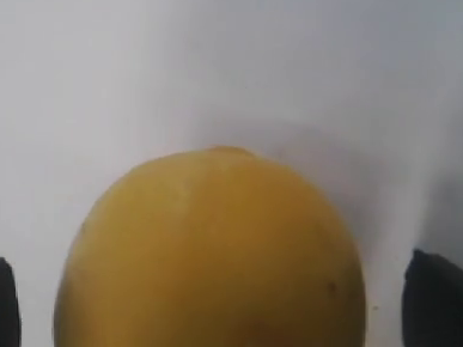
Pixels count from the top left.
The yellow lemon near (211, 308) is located 0.02 m from the end effector's fingertips.
